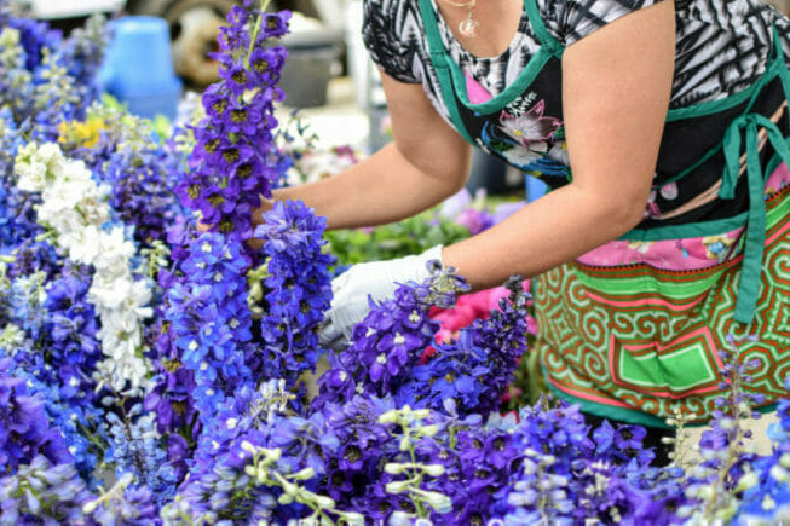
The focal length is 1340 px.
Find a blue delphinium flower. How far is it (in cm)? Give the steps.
Position in the image: (294, 289)
Edge pixels: (289, 381), (297, 202)
Span in the image = sqrt((297 - 289)**2 + (381 - 202)**2) = 179 px
Real span ~ 18.4 cm
Distance = focal length * real span / span in the image = 1340 * 18.4 / 179 = 137.7 cm
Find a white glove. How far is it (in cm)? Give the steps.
Position in the image: (368, 285)
Edge pixels: (319, 330), (440, 246)
Span in the image = sqrt((440 - 319)**2 + (330 - 246)**2) = 147 px
Real span ~ 16.7 cm
Distance = focal length * real span / span in the image = 1340 * 16.7 / 147 = 152.2 cm
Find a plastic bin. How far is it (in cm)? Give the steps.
Position in the image: (142, 67)
Edge pixels: (130, 17), (154, 116)
Span in the image = sqrt((154 - 130)**2 + (116 - 17)**2) = 102 px
Real span ~ 28.9 cm
Distance = focal length * real span / span in the image = 1340 * 28.9 / 102 = 379.7 cm
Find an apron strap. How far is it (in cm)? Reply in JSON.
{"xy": [439, 55], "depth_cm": 158.6}
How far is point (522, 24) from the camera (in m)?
1.470
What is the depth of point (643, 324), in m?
1.659
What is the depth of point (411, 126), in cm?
174.0
